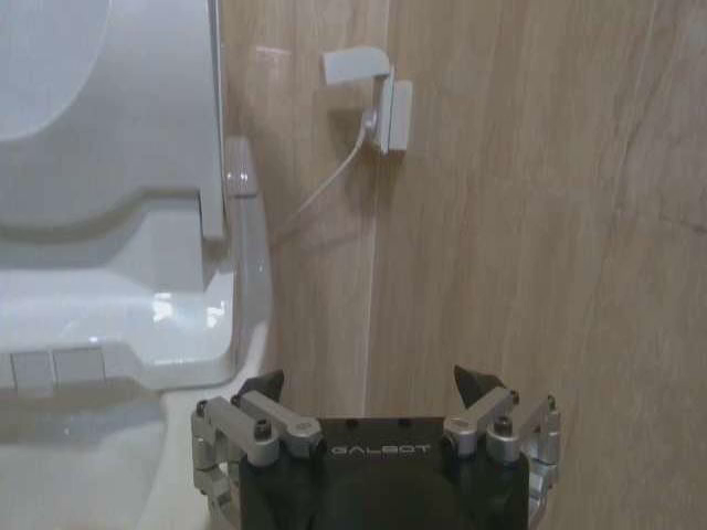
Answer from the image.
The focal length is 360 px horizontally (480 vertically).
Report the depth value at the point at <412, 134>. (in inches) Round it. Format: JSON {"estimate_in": 23}
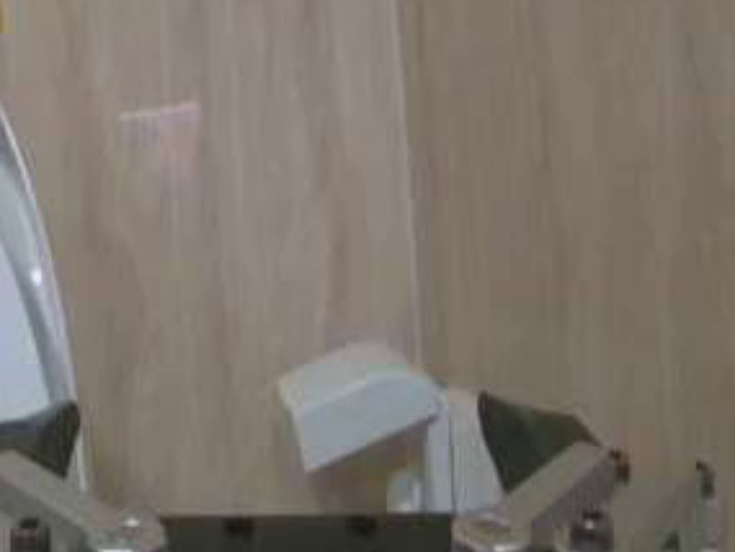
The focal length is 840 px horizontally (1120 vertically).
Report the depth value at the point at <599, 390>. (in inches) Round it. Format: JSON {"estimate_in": 20}
